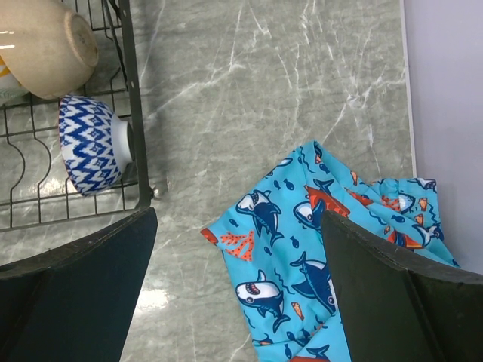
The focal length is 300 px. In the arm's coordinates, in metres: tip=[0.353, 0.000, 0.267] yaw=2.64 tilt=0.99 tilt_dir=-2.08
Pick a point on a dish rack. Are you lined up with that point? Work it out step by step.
Dish rack: pixel (39, 195)
Going straight down, the gripper lands at: (241, 214)
Error right in the image ≈ -0.270 m
Error up in the image ≈ 0.023 m
Image right, in the arm's axes = (cos(yaw), sin(yaw)) = (cos(2.64), sin(2.64)) = (-0.877, 0.481)
Image up, in the arm's axes = (-sin(yaw), cos(yaw)) = (-0.481, -0.877)
Move = error right · image right + error up · image up = -0.270 · (-0.877, 0.481) + 0.023 · (-0.481, -0.877) = (0.226, -0.150) m
Goal = tip + move = (0.353, 0.000) + (0.226, -0.150) = (0.579, -0.150) m
Distance to move = √(0.226² + (-0.150)²) = 0.271 m
Lined up (within 0.02 m)? 0.271 ≥ 0.02, so no
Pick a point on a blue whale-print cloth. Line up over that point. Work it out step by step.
Blue whale-print cloth: pixel (267, 235)
Going straight down, the gripper lands at: (241, 214)
Error right in the image ≈ 0.034 m
Error up in the image ≈ -0.027 m
Image right, in the arm's axes = (cos(yaw), sin(yaw)) = (cos(2.64), sin(2.64)) = (-0.877, 0.481)
Image up, in the arm's axes = (-sin(yaw), cos(yaw)) = (-0.481, -0.877)
Move = error right · image right + error up · image up = 0.034 · (-0.877, 0.481) + (-0.027) · (-0.481, -0.877) = (-0.017, 0.040) m
Goal = tip + move = (0.353, 0.000) + (-0.017, 0.040) = (0.336, 0.040) m
Distance to move = √((-0.017)² + 0.040²) = 0.043 m
Already lined up (within 0.02 m)? 0.043 ≥ 0.02, so no
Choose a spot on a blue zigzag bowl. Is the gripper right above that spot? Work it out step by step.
Blue zigzag bowl: pixel (94, 145)
Going straight down, the gripper lands at: (241, 214)
Error right in the image ≈ -0.147 m
Error up in the image ≈ 0.069 m
Image right, in the arm's axes = (cos(yaw), sin(yaw)) = (cos(2.64), sin(2.64)) = (-0.877, 0.481)
Image up, in the arm's axes = (-sin(yaw), cos(yaw)) = (-0.481, -0.877)
Move = error right · image right + error up · image up = -0.147 · (-0.877, 0.481) + 0.069 · (-0.481, -0.877) = (0.096, -0.131) m
Goal = tip + move = (0.353, 0.000) + (0.096, -0.131) = (0.449, -0.131) m
Distance to move = √(0.096² + (-0.131)²) = 0.162 m
Lined up (within 0.02 m)? 0.162 ≥ 0.02, so no
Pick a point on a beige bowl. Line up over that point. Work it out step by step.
Beige bowl: pixel (47, 41)
Going straight down, the gripper lands at: (241, 214)
Error right in the image ≈ -0.203 m
Error up in the image ≈ 0.179 m
Image right, in the arm's axes = (cos(yaw), sin(yaw)) = (cos(2.64), sin(2.64)) = (-0.877, 0.481)
Image up, in the arm's axes = (-sin(yaw), cos(yaw)) = (-0.481, -0.877)
Move = error right · image right + error up · image up = -0.203 · (-0.877, 0.481) + 0.179 · (-0.481, -0.877) = (0.092, -0.255) m
Goal = tip + move = (0.353, 0.000) + (0.092, -0.255) = (0.445, -0.255) m
Distance to move = √(0.092² + (-0.255)²) = 0.271 m
Already lined up (within 0.02 m)? 0.271 ≥ 0.02, so no
